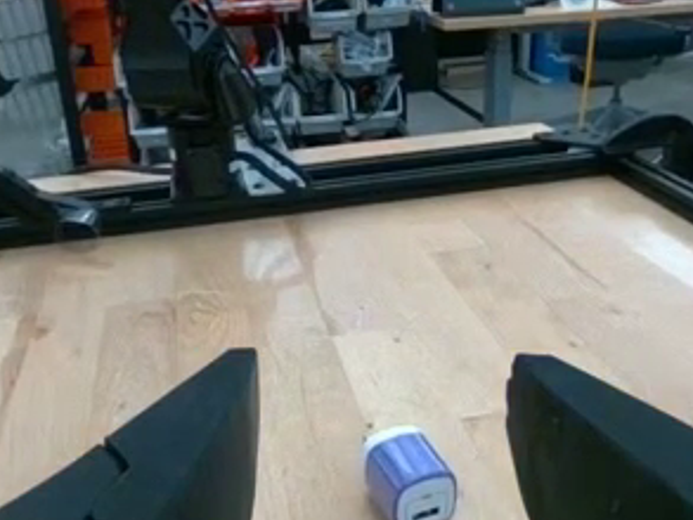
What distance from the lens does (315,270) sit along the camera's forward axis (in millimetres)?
561

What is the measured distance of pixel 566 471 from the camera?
87 millimetres

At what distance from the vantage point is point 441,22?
216.1 cm

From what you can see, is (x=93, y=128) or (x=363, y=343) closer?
(x=363, y=343)

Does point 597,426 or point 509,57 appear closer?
point 597,426

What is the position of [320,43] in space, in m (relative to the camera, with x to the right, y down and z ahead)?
(-0.079, -0.639, 2.245)

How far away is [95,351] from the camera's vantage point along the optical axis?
0.47m

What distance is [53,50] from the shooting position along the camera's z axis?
2425mm

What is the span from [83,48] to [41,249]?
2.05m

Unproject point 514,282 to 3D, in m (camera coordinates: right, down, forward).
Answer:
(0.113, 0.015, 0.528)

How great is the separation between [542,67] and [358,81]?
65.11 inches

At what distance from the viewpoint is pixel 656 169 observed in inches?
26.79

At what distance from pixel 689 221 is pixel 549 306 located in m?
0.19

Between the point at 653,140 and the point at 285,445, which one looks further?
the point at 653,140

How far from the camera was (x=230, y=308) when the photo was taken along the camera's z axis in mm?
513

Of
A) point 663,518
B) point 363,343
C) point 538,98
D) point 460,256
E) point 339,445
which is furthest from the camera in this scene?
point 538,98

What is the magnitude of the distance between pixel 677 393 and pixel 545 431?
0.35 metres

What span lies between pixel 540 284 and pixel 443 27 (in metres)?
1.77

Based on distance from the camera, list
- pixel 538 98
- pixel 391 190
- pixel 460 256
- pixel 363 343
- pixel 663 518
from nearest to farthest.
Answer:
1. pixel 663 518
2. pixel 363 343
3. pixel 460 256
4. pixel 391 190
5. pixel 538 98

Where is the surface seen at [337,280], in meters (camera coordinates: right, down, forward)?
(-0.007, 0.014, 0.543)

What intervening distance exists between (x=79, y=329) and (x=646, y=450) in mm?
468

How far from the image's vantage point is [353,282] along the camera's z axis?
0.54 metres

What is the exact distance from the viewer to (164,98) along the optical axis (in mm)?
607
